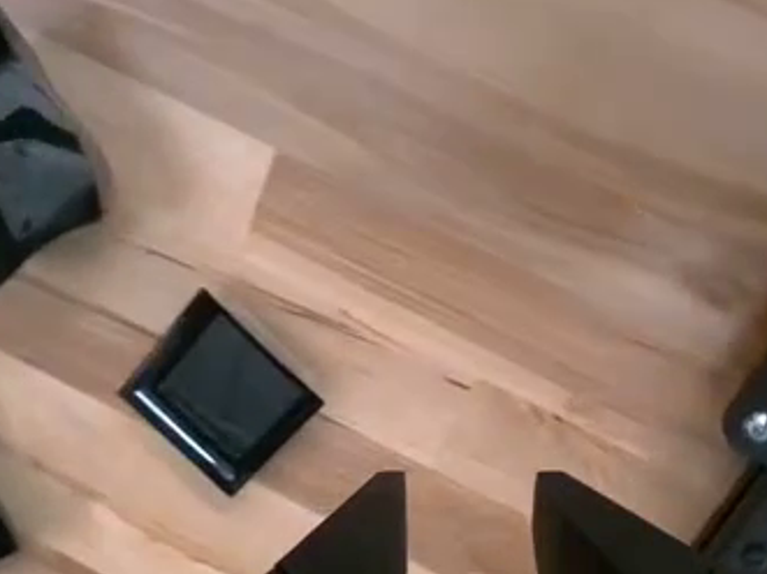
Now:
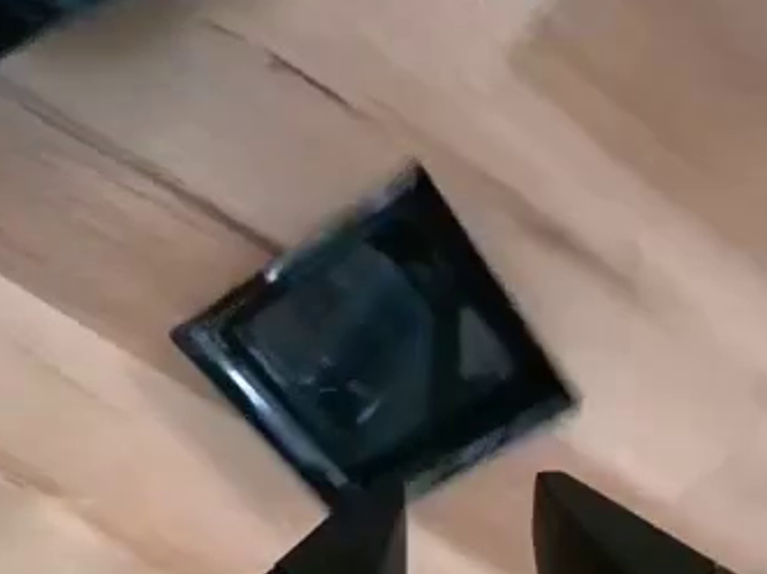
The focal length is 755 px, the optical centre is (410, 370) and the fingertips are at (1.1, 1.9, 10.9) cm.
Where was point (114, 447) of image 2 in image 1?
[120, 467]
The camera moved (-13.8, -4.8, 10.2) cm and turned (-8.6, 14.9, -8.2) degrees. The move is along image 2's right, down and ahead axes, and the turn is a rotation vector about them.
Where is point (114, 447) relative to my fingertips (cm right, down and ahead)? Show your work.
In image 1: (120, 467)
Lens distortion: small
Corrected for the turn = (120, 467) rotated by (8.6, -14.9, 8.2) degrees = (-139, 295)
Parallax in x = -139 − 114 = -253 px
Pixels from centre = -139 − 410 = -549 px
Depth = (focal length × move right − pixels from centre × move ahead) / parallax = (755 × (-13.8) − (-549) × 10.2) / (-253) = (-10419 − (-5599.8)) / (-253) = -4819.2 / (-253) = 19.0 cm
Right of the camera = (x − centre x) × depth / focal length = (114 − 410) × 19.0 / 755 = -7.4 cm
Down from the camera = (y − centre y) × depth / focal length = (447 − 370) × 19.0 / 755 = 1.9 cm
Offset = (right, down, depth) − fingertips = (-7.4, 1.9, 19.0) − (1.1, 1.9, 10.9) = (-8.5, 0.0, 8.1) cm
Is that point where the fingertips would close? no
